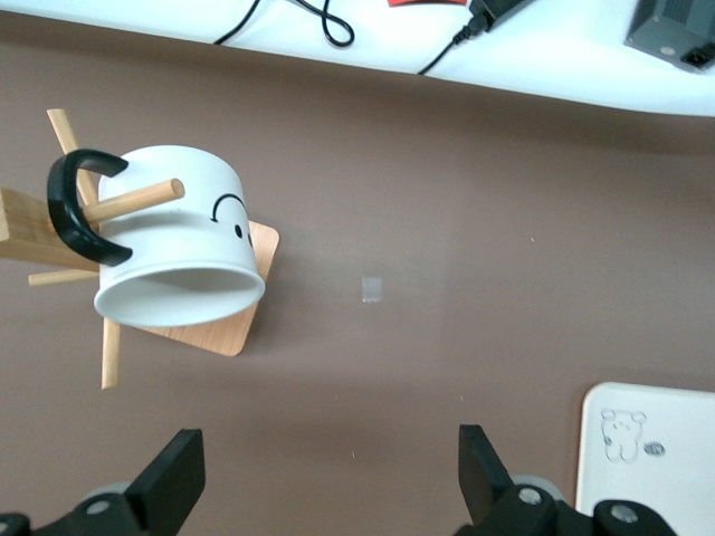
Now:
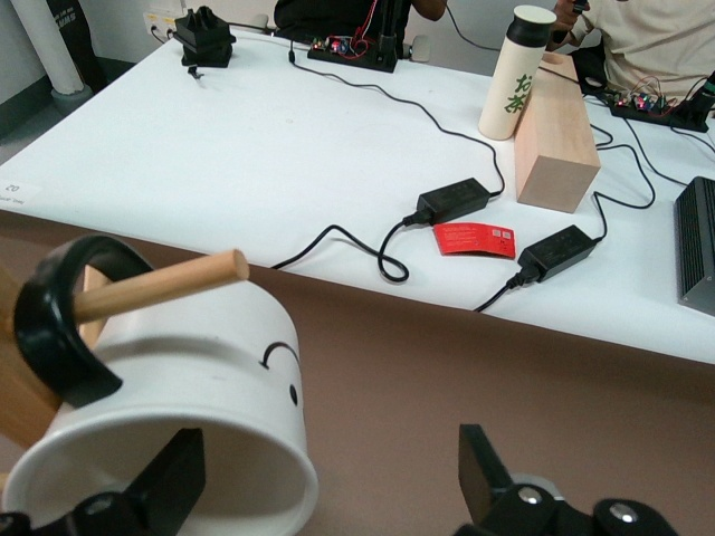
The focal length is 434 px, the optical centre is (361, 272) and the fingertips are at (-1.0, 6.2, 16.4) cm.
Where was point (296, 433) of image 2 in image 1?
[245, 257]
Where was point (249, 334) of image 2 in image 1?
[200, 199]
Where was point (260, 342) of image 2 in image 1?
[209, 202]
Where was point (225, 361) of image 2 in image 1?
[188, 225]
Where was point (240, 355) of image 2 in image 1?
[197, 218]
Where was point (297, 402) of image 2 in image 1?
[242, 235]
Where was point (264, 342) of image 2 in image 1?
[211, 201]
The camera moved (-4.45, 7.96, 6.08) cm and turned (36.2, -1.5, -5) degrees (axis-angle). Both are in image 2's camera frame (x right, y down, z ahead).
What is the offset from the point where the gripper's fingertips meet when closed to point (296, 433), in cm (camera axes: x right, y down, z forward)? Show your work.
In image 1: (245, 257)
Lens distortion: small
Corrected for the turn = (245, 257) rotated by (-36.2, 1.5, 5) degrees = (224, 553)
Disparity in y = 553 − 433 = 120 px
Pixels from centre = 553 − 272 = 281 px
Depth = (focal length × move down − pixels from centre × move ahead) / disparity = (434 × 7.96 − 281 × 6.08) / 120 = (3454.64 − 1708.48) / 120 = 1746.16 / 120 = 14.6 cm
Right of the camera = (x − centre x) × depth / focal length = (296 − 361) × 14.6 / 434 = -2.2 cm
Down from the camera = (y − centre y) × depth / focal length = (433 − 272) × 14.6 / 434 = 5.4 cm
Offset = (right, down, depth) − fingertips = (-2.2, 5.4, 14.6) − (-1.0, 6.2, 16.4) = (-1.2, -0.8, -1.8) cm
Is that point where the fingertips would close? maybe
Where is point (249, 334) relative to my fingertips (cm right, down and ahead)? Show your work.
In image 1: (200, 199)
Lens distortion: small
Corrected for the turn = (200, 199) rotated by (-36.2, 1.5, 5) degrees = (194, 473)
Disparity in y = 473 − 334 = 139 px
Pixels from centre = 473 − 272 = 201 px
Depth = (focal length × move down − pixels from centre × move ahead) / disparity = (434 × 7.96 − 201 × 6.08) / 139 = (3454.64 − 1222.08) / 139 = 2232.56 / 139 = 16.1 cm
Right of the camera = (x − centre x) × depth / focal length = (249 − 361) × 16.1 / 434 = -4.2 cm
Down from the camera = (y − centre y) × depth / focal length = (334 − 272) × 16.1 / 434 = 2.3 cm
Offset = (right, down, depth) − fingertips = (-4.2, 2.3, 16.1) − (-1.0, 6.2, 16.4) = (-3.2, -3.9, -0.3) cm
Is that point where the fingertips would close? no
